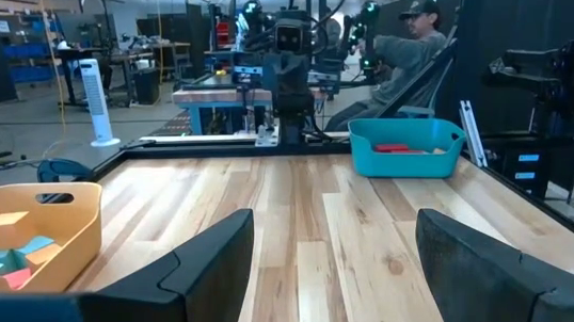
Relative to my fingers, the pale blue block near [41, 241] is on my left.
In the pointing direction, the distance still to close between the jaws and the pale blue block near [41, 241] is 9 inches.
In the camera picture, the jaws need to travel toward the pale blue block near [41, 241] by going down.
